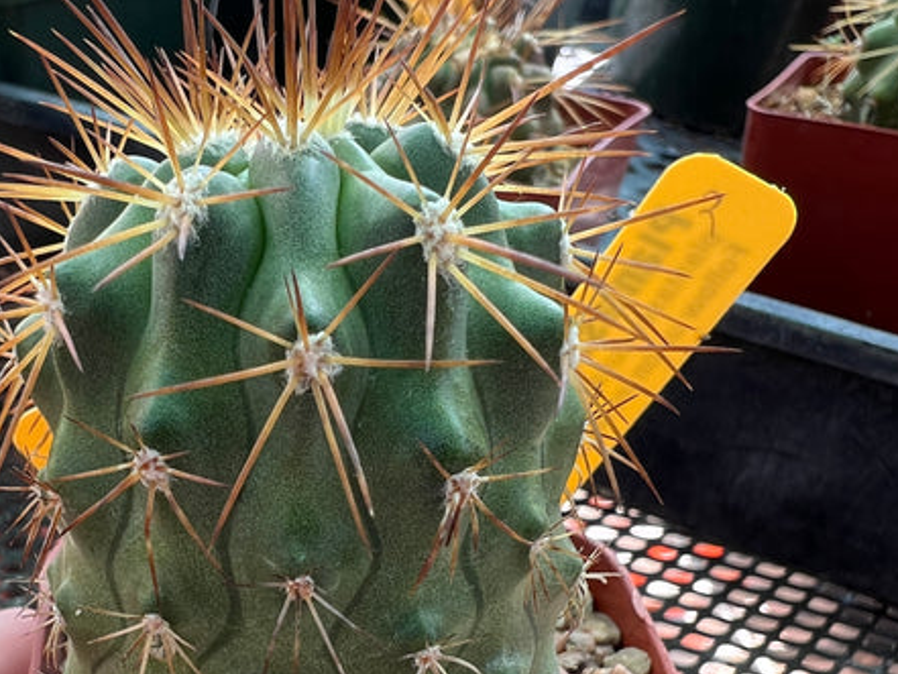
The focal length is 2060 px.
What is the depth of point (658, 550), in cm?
26.0
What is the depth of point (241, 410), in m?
0.150
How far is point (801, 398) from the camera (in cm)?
25.1
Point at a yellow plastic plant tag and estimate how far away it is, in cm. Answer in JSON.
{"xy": [672, 279], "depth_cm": 19.3}
